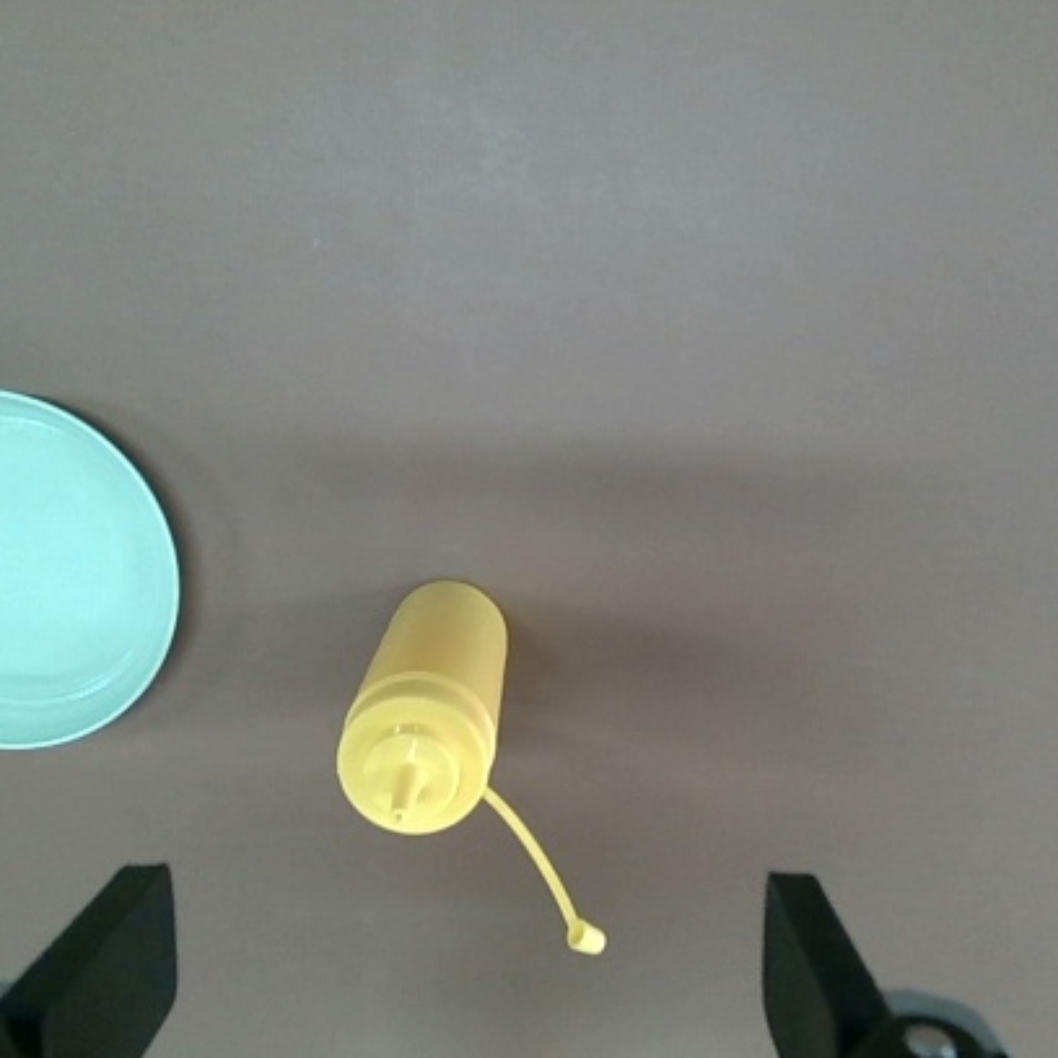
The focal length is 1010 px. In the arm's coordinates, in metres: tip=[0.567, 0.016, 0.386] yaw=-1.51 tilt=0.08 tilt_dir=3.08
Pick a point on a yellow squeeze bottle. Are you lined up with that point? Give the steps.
Yellow squeeze bottle: pixel (423, 709)
Spot straight below the gripper: (525, 498)
Gap right in the picture ≈ -0.039 m
Gap up in the picture ≈ -0.058 m
Picture right, in the arm's axes = (cos(yaw), sin(yaw)) = (cos(-1.51), sin(-1.51)) = (0.061, -0.998)
Picture up, in the arm's axes = (-sin(yaw), cos(yaw)) = (0.998, 0.061)
Move = gap right * picture right + gap up * picture up = -0.039 * (0.061, -0.998) + (-0.058) * (0.998, 0.061) = (-0.060, 0.035) m
New position = tip + move = (0.567, 0.016) + (-0.060, 0.035) = (0.507, 0.051) m
Distance to move = sqrt((-0.060)^2 + 0.035^2) = 0.069 m
Lined up (within 0.02 m)? 0.069 >= 0.02, so no
